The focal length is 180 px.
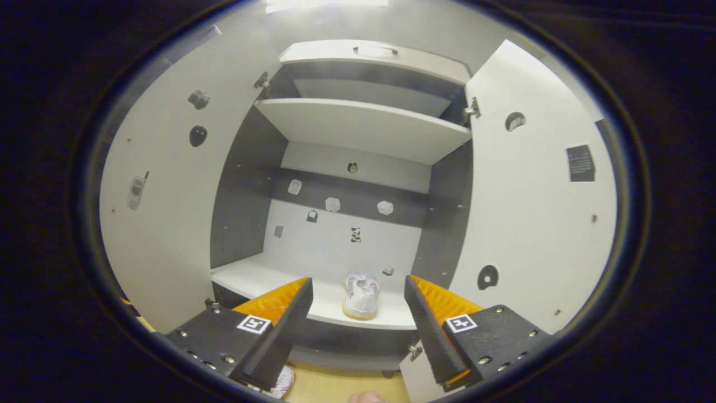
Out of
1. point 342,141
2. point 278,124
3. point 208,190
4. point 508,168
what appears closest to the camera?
point 508,168

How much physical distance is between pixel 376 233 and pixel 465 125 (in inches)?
17.44

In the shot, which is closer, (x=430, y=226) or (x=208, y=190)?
(x=208, y=190)

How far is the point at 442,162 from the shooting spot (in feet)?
1.575

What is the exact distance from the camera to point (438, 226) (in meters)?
0.419

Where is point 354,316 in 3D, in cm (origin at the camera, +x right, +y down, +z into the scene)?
(-0.8, 22.7, 26.9)

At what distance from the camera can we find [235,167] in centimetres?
32.8

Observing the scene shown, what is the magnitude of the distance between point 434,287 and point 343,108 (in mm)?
381

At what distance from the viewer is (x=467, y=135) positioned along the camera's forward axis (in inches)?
12.45

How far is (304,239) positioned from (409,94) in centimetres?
62.4

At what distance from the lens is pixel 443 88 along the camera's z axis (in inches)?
13.76

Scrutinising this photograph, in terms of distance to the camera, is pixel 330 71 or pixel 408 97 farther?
pixel 408 97

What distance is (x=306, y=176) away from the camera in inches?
22.74

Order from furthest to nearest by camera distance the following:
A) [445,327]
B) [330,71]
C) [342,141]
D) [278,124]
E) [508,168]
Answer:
[342,141], [278,124], [330,71], [508,168], [445,327]

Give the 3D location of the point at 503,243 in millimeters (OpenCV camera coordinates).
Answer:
(182, 53, 167)

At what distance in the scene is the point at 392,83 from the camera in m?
0.385

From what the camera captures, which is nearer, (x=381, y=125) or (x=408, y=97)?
(x=381, y=125)

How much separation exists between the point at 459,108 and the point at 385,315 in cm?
57.8

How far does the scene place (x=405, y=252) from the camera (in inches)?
22.67

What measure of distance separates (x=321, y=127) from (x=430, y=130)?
282 mm

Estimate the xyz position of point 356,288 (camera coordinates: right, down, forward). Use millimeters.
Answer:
(-5, 176, 306)

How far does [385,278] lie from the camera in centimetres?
57.0

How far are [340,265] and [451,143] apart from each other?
53.4cm
